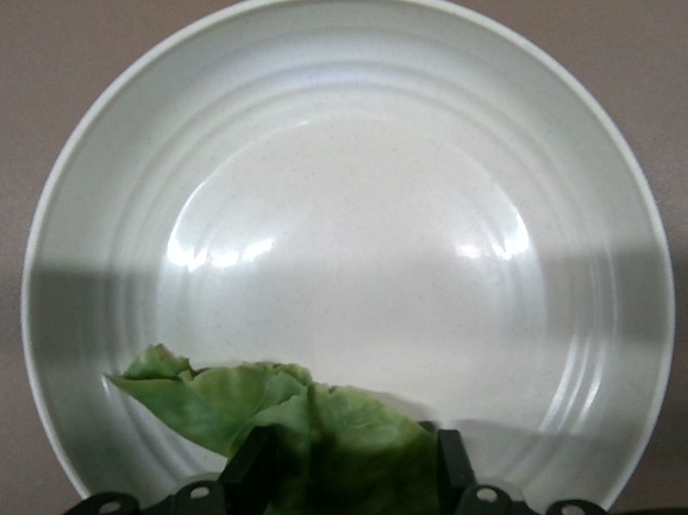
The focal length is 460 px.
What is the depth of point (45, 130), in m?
0.162
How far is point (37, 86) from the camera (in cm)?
16.1
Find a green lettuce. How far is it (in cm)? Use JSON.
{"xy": [321, 441], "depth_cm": 14.9}
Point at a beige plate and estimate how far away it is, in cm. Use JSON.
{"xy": [358, 215], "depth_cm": 15.9}
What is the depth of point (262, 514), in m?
0.146
